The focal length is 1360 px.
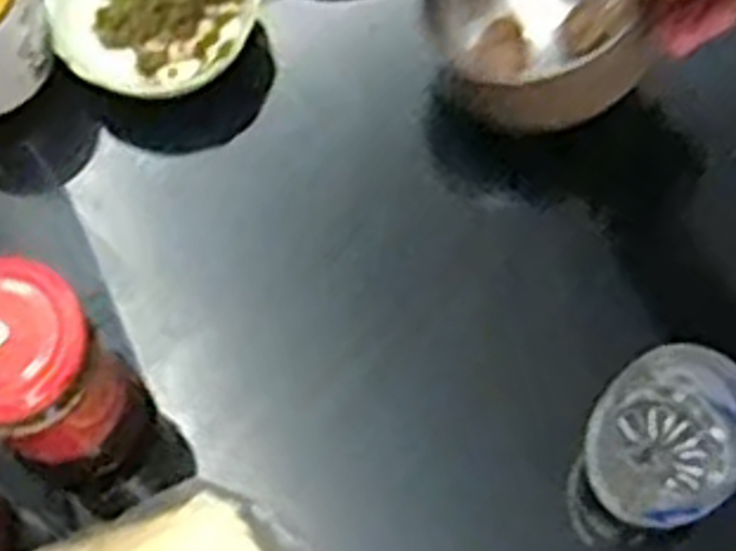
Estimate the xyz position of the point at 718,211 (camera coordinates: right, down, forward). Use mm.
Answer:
(210, -38, 805)

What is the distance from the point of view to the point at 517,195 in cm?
74.6

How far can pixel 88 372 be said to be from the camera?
0.578m

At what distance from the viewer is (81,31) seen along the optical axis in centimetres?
73.9

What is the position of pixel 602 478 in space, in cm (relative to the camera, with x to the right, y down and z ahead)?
(10.6, 9.2, 60.9)

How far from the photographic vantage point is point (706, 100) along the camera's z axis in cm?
77.8

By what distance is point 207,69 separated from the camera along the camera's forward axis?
0.702 m

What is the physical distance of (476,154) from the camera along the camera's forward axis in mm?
732

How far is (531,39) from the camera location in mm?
701

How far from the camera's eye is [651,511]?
59.9 centimetres

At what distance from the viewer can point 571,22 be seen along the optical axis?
0.690 m
